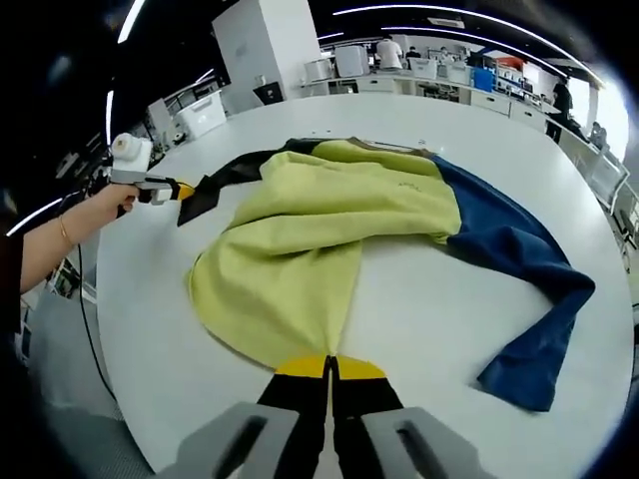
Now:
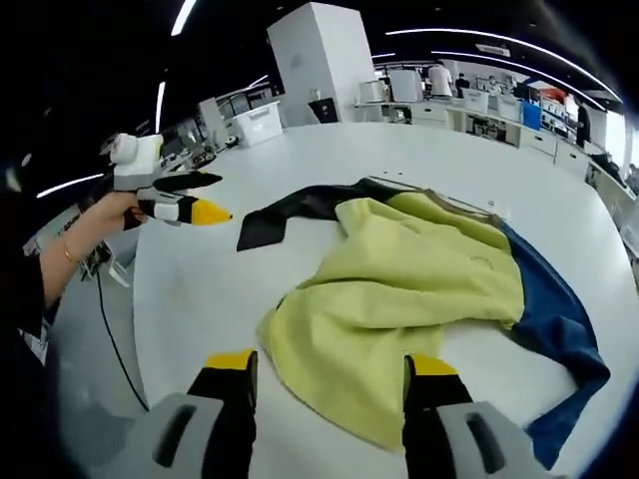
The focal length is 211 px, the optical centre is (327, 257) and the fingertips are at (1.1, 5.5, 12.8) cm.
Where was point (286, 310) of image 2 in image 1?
[207, 258]
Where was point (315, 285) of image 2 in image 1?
[229, 230]
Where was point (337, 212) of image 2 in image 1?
[261, 170]
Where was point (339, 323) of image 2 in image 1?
[247, 255]
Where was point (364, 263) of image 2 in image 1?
[273, 201]
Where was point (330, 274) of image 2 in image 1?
[243, 217]
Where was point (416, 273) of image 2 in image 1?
[326, 200]
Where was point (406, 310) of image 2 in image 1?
[315, 232]
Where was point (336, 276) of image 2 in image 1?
[249, 218]
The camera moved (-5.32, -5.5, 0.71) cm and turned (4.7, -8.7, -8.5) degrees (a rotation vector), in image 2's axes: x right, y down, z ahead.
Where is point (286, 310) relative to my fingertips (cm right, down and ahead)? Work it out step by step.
Same point in image 1: (207, 258)
Lens distortion: too large to triangulate
Depth ≈ 21.9 cm
Right of the camera ≈ -4.5 cm
Down from the camera ≈ 5.7 cm
From the fingertips = (right, down, depth) − fingertips = (-4.5, 5.7, 21.9) − (1.1, 5.5, 12.8) = (-5.6, 0.2, 9.1) cm
Is that point where the fingertips would close? no
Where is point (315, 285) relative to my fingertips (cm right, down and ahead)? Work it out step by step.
Same point in image 1: (229, 230)
Lens distortion: too large to triangulate
Depth ≈ 22.1 cm
Right of the camera ≈ -1.4 cm
Down from the camera ≈ 3.0 cm
From the fingertips = (right, down, depth) − fingertips = (-1.4, 3.0, 22.1) − (1.1, 5.5, 12.8) = (-2.5, -2.5, 9.3) cm
Is that point where the fingertips would close? no
